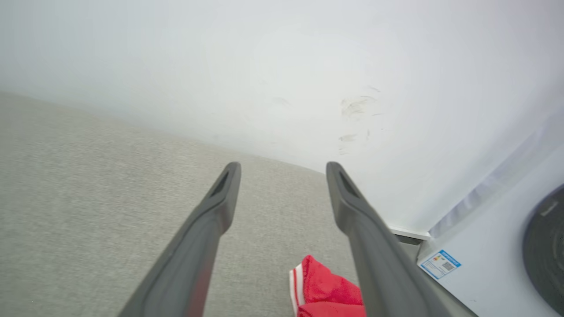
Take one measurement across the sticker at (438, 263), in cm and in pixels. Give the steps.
True size ≈ 9.0 cm
Edge pixels: (433, 254), (446, 274)
Apparent size = sqrt((446 - 433)^2 + (274 - 254)^2) = 24 px
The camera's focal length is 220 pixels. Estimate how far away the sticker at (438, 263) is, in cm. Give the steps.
Distance from the camera = focal length * true size / apparent size = 220 * 9.0 / 24 = 82.5 cm
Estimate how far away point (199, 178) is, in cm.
31.9
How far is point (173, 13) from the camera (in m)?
0.44
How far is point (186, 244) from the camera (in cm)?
6.6
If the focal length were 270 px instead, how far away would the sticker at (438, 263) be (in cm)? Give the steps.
Distance from the camera = focal length * true size / apparent size = 270 * 9.0 / 24 = 101.2 cm
